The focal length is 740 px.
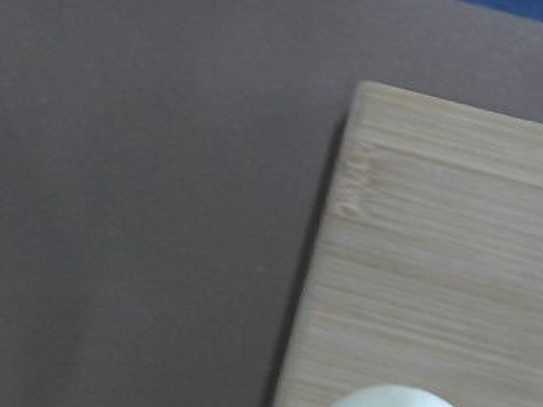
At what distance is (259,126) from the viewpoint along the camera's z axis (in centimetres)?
23.1

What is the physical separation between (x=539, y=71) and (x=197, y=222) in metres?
0.118

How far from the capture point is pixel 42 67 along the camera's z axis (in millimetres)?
239

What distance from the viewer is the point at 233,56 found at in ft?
0.775

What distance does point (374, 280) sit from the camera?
20.2cm

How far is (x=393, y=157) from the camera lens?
20.9 centimetres

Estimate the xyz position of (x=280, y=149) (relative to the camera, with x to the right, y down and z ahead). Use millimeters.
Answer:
(3, -17, 228)

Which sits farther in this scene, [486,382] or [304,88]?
[304,88]

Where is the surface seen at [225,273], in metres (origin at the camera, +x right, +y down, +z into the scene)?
(-0.013, 0.021, 0.221)

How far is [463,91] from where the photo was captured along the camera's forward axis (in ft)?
0.751

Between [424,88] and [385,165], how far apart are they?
0.037 m

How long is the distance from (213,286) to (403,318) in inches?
2.26

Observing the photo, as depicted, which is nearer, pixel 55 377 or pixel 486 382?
pixel 486 382

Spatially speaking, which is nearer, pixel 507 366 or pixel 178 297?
pixel 507 366

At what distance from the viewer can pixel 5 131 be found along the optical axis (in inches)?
9.26

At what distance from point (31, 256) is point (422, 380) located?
0.392 ft

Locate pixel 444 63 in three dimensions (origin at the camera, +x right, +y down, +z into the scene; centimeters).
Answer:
(5.5, -4.5, 23.2)

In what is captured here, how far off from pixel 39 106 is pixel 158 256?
6.1 cm

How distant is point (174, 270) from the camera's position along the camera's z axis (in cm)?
22.3

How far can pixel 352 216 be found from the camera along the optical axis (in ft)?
0.675

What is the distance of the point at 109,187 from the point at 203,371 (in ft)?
0.204
